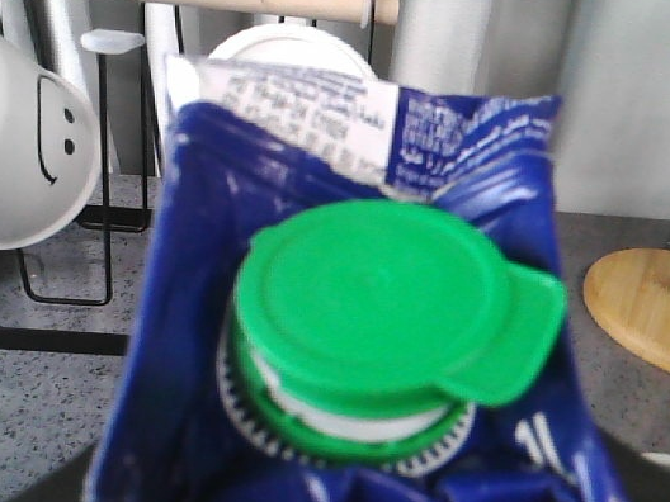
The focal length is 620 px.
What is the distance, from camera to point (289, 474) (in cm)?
6.8

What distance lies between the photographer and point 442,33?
43.2 centimetres

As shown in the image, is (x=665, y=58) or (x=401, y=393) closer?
(x=401, y=393)

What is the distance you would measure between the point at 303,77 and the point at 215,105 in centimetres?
1.4

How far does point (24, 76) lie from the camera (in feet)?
0.853

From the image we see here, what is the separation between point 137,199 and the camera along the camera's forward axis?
466 mm

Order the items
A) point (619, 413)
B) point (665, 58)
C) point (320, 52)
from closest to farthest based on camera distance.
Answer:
point (320, 52) → point (619, 413) → point (665, 58)

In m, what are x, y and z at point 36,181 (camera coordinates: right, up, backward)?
(-0.128, 0.030, -0.275)

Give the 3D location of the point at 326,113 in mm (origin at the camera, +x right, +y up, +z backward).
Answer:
(-1, 19, -87)

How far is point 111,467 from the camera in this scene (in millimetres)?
62

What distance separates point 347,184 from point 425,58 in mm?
389

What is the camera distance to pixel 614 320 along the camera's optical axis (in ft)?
1.232

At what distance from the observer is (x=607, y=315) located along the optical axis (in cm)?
38.0

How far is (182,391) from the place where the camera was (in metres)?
0.069

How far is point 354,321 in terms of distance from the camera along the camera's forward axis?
6.9 centimetres

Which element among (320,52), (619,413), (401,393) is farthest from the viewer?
(619,413)

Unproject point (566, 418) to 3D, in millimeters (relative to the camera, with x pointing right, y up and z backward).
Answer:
(25, -18, -68)

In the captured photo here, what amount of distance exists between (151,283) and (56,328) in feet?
1.017

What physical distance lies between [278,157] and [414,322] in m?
0.031

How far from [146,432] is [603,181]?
0.505 metres

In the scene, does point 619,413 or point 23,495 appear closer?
point 23,495

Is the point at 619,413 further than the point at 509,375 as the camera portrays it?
Yes

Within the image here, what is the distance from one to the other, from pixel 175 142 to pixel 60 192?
0.241 meters
